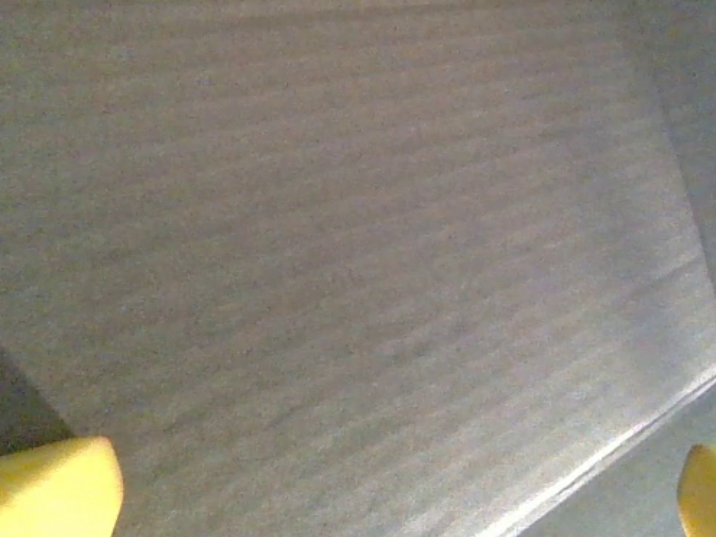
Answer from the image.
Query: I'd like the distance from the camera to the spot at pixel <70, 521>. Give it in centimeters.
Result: approximately 8 cm
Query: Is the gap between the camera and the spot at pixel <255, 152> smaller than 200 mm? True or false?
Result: true
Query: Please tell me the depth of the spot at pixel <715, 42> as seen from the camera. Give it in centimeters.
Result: approximately 20 cm
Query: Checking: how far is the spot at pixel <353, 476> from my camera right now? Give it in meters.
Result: approximately 0.12 m
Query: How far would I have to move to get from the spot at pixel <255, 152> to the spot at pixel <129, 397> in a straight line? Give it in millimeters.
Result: approximately 53 mm
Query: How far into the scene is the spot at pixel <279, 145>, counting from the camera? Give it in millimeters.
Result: approximately 120 mm
